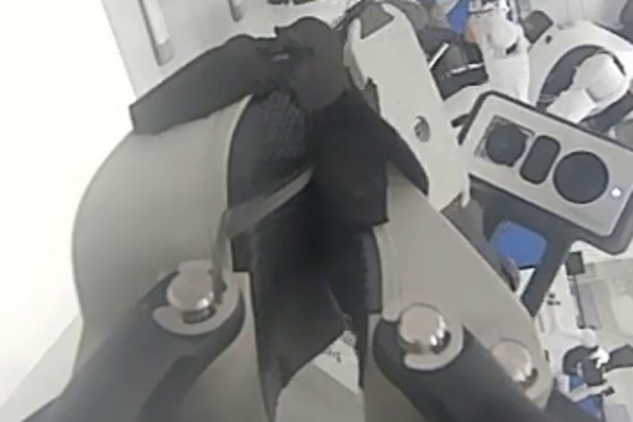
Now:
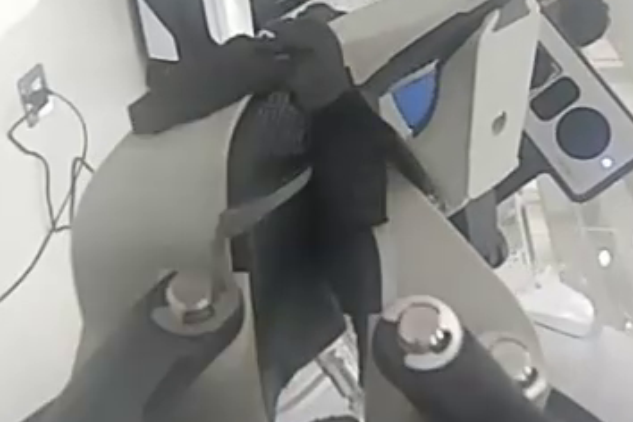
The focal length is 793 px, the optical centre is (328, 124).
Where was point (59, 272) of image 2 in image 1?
out of view
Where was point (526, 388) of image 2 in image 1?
on the gripper
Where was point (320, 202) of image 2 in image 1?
moved
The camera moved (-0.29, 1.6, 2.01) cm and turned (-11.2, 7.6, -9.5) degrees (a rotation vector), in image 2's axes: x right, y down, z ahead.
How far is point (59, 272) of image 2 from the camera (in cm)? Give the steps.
In image 1: out of view, so can't triangulate
Estimated depth ≈ 201.0 cm
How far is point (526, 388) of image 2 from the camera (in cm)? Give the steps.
In image 1: it moves with the camera, so can't triangulate
Estimated depth ≈ 8.8 cm
